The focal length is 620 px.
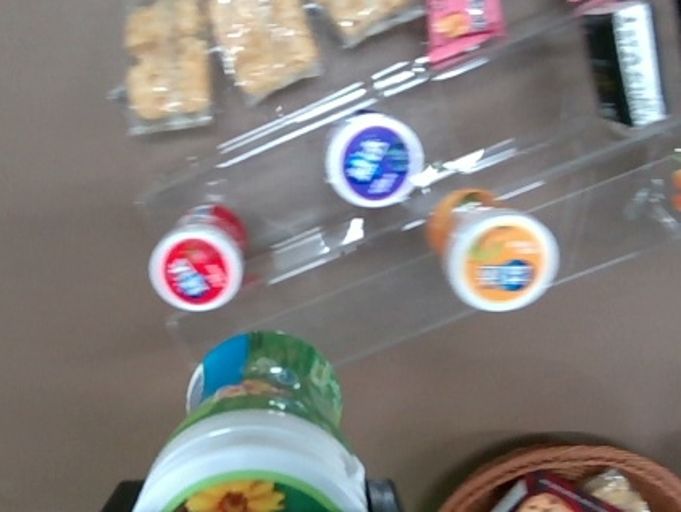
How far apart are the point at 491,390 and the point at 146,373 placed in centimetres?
34.2

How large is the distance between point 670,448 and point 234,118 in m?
0.549

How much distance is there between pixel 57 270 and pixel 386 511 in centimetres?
51.5

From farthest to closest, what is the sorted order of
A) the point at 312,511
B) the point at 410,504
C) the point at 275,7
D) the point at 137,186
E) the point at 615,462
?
the point at 410,504 → the point at 615,462 → the point at 137,186 → the point at 275,7 → the point at 312,511

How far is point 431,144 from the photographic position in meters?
0.549

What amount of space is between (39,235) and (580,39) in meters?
0.498

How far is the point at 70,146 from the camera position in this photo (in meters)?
0.533

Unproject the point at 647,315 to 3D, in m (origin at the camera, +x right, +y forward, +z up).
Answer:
(0.293, 0.609, -0.058)

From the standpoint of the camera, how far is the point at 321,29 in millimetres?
510

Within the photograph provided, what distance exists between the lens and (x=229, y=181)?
54.7 cm

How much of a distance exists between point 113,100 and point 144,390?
0.276m

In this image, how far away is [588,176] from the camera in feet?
1.806

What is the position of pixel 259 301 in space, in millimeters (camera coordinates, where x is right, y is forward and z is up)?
(-75, 566, -42)

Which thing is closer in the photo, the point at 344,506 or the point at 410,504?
the point at 344,506

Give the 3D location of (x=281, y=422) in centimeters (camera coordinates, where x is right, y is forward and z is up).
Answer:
(-1.3, 13.6, -3.7)

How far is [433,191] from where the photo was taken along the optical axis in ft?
1.817

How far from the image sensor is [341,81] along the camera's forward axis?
0.524 metres

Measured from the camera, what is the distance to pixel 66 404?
60.1 cm

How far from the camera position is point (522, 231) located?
0.334m

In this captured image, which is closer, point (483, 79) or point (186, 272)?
point (186, 272)

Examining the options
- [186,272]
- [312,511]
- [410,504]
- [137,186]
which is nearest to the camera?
[312,511]

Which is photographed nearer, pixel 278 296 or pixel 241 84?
pixel 241 84

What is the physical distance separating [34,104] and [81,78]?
0.155 ft
